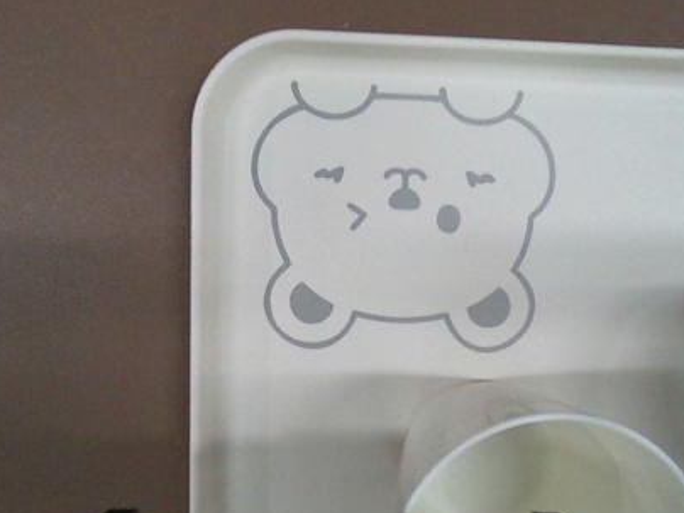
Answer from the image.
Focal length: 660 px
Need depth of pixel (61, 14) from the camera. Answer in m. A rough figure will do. Estimated at 0.23m.
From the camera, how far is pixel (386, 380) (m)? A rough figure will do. I'd estimate 0.23m.
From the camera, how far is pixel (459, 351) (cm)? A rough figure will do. I'd say 23cm.
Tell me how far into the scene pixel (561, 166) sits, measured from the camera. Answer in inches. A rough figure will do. Roughly 9in.
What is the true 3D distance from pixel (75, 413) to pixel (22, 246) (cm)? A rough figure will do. It's about 6cm.
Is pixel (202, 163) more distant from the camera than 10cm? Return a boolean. True
